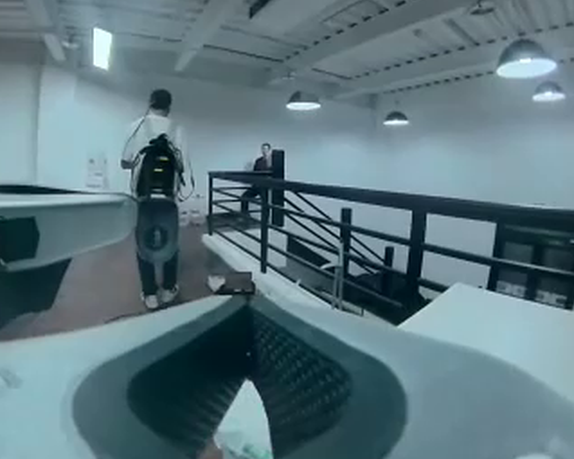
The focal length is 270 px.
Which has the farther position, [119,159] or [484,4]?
[119,159]

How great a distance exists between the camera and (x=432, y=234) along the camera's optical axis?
575.1 cm

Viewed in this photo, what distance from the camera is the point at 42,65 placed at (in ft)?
8.601

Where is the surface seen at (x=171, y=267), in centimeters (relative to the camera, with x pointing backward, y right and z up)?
(-229.3, -98.8, -35.9)

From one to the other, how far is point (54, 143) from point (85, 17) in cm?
187.8

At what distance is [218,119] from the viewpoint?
171.33 inches

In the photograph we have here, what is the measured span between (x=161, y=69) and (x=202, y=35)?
4.936 ft

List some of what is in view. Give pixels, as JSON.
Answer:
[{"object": "person", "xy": [153, 191]}]

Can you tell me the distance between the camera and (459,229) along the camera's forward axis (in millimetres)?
5463

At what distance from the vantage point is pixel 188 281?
2.565m

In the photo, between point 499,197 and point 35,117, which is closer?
point 35,117

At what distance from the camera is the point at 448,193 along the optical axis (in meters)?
5.512

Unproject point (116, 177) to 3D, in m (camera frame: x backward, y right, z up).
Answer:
(-3.684, -2.643, 0.713)

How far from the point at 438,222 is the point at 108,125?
21.416ft

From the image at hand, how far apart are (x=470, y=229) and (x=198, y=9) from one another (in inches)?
247.10

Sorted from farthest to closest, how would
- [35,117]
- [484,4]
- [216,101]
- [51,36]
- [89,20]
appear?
1. [216,101]
2. [35,117]
3. [89,20]
4. [51,36]
5. [484,4]

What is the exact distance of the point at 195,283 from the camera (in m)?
2.560

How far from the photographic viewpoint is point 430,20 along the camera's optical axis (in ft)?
7.435
